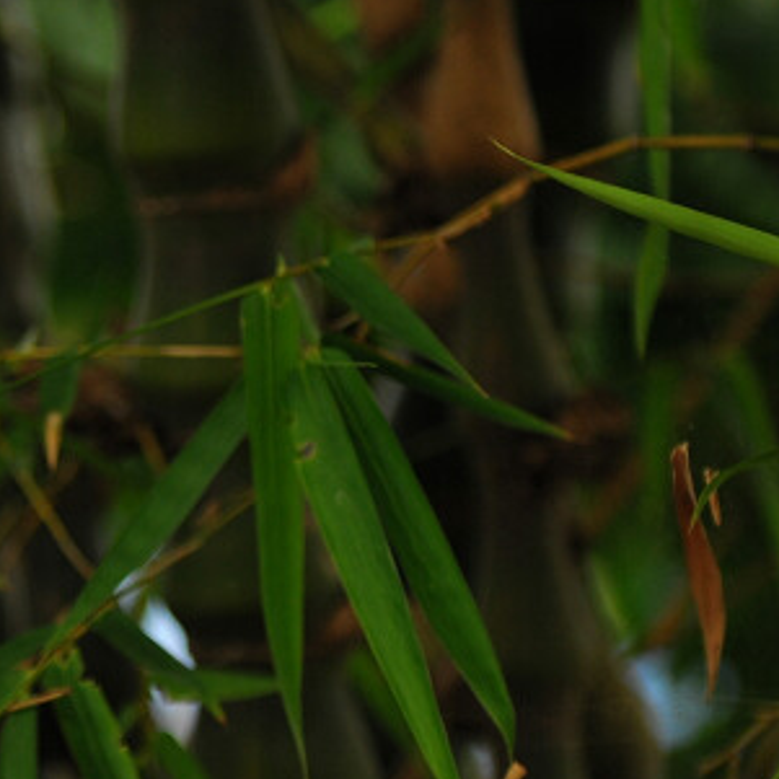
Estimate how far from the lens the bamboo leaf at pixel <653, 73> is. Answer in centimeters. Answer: Approx. 95.6 centimeters
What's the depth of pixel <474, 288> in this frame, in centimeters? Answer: Approx. 116.2 centimeters
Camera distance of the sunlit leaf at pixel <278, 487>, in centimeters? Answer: Approx. 87.2 centimeters
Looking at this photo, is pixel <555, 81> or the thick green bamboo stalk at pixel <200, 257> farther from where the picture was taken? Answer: Pixel <555, 81>
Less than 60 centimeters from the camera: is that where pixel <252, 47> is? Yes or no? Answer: No
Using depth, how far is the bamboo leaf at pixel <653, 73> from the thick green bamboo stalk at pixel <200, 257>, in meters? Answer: Approx. 0.185 meters
